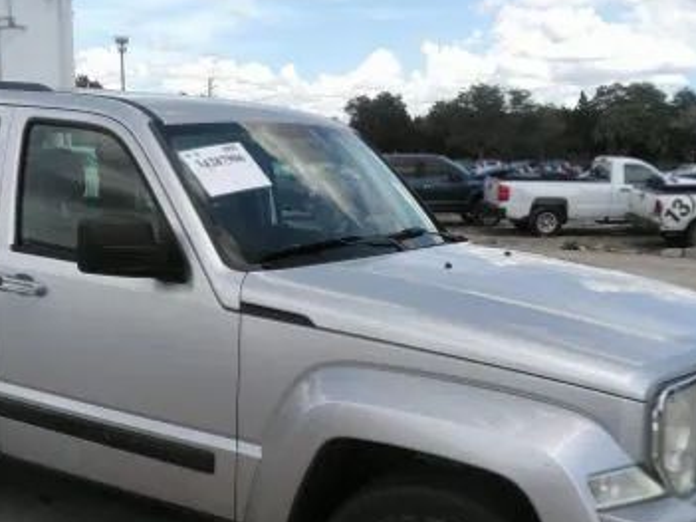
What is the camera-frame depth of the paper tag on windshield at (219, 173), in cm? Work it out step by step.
Edges: (178, 151), (271, 184)
Physical size parallel to the image plane ≈ 33.9 cm
Size in the image = √((271 - 178)² + (184 - 151)²) = 99 px
Focal length ≈ 1050 px
Depth = focal length × physical size / size in the image = 1050 × 33.9 / 99 = 359.5 cm
